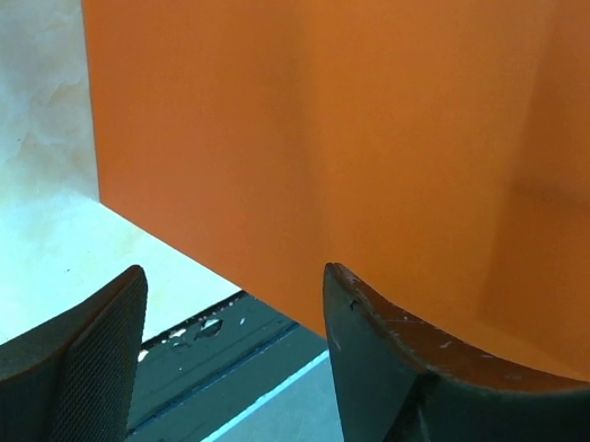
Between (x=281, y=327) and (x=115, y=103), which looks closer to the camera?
(x=115, y=103)

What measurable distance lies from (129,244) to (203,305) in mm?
91

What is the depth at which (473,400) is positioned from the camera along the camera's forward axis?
0.06m

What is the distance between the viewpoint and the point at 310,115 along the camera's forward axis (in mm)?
158

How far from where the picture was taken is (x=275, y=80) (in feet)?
0.54

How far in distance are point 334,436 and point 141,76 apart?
496mm

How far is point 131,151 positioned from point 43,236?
7.5 cm

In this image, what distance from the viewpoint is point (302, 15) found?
0.494ft

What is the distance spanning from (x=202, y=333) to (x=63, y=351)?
30.5 centimetres

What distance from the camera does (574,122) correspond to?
11.4cm

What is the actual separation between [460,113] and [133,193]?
173 mm

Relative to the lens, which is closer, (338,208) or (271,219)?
(338,208)

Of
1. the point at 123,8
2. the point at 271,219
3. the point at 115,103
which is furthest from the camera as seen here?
the point at 115,103

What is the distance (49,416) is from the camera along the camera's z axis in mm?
67

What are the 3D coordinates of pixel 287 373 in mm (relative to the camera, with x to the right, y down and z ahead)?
(-9, 146, 469)

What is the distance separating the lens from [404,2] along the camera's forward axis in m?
0.13

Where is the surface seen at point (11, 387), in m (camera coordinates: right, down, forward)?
(-0.035, 0.021, 0.057)

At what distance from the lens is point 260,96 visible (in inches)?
6.71

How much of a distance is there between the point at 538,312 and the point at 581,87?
0.179ft

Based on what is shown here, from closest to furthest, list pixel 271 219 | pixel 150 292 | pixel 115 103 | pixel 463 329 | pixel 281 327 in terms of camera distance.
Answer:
pixel 463 329
pixel 271 219
pixel 115 103
pixel 150 292
pixel 281 327

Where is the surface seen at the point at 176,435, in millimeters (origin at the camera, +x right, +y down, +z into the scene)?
(-95, 171, 382)

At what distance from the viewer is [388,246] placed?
6.01 inches

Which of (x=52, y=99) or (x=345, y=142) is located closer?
(x=345, y=142)
